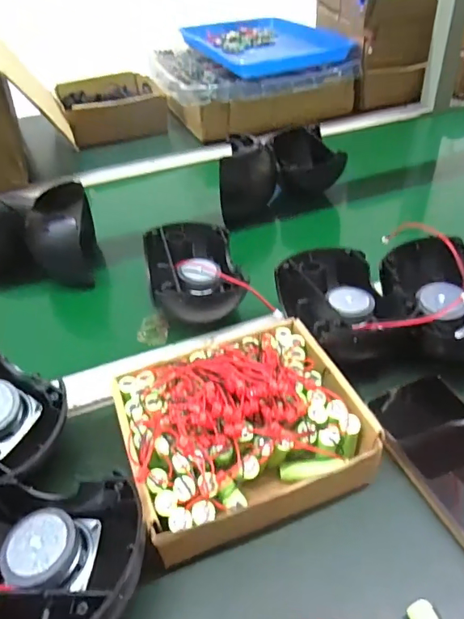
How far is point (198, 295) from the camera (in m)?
0.46
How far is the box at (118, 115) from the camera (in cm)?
93.0
